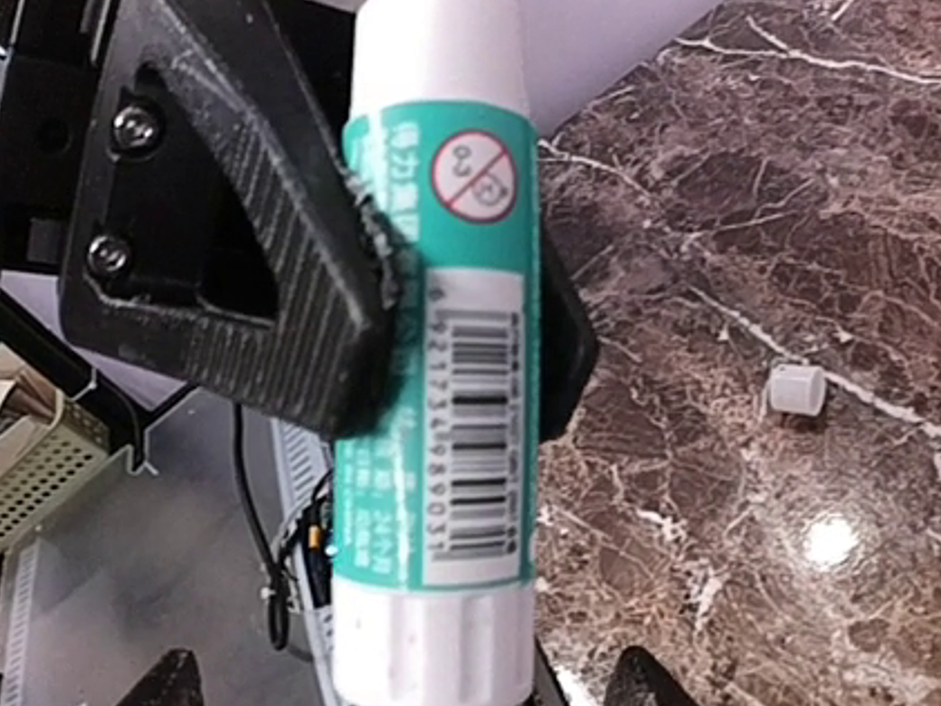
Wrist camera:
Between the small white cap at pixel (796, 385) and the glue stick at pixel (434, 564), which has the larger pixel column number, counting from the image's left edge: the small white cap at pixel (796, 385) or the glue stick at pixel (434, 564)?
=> the small white cap
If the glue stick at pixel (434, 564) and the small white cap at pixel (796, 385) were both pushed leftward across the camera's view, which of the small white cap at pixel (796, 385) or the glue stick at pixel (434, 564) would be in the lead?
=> the glue stick
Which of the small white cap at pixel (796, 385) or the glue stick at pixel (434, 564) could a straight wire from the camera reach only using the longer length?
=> the small white cap
